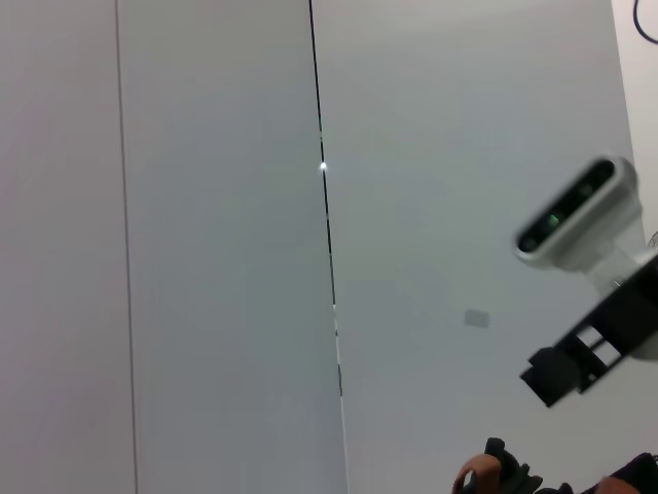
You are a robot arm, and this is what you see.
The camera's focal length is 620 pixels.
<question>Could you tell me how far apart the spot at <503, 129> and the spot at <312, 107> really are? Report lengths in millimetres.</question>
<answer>roughly 251 mm</answer>
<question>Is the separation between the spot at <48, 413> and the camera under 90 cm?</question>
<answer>yes</answer>
